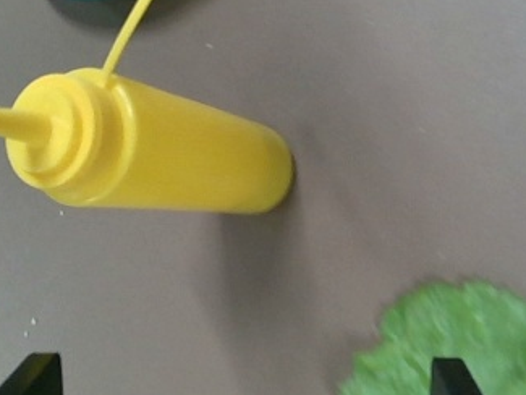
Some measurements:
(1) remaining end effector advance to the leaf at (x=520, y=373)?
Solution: 9.1 centimetres from the fingertips.
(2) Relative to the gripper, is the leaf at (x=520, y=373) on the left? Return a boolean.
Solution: false
